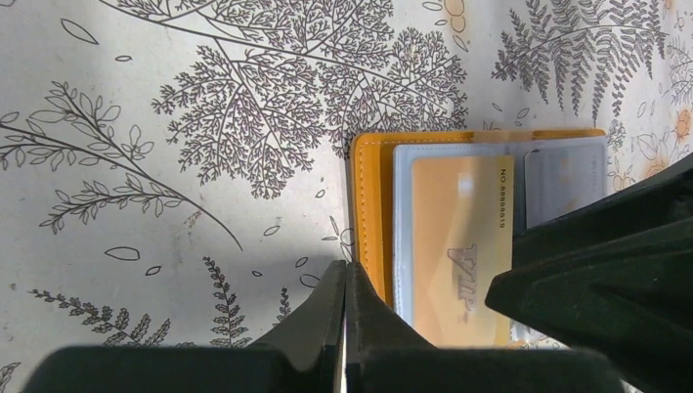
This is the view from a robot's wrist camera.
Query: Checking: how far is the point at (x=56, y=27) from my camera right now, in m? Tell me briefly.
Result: The point at (x=56, y=27) appears at a camera distance of 0.109 m.
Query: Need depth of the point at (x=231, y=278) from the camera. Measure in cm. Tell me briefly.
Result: The z-distance from the camera to the point at (x=231, y=278) is 13.2 cm.
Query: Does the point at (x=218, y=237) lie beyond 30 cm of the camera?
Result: no
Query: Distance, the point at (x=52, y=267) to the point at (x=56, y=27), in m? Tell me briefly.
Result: The point at (x=56, y=27) lies at a distance from the point at (x=52, y=267) of about 0.061 m.
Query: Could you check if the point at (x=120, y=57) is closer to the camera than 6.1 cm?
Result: no
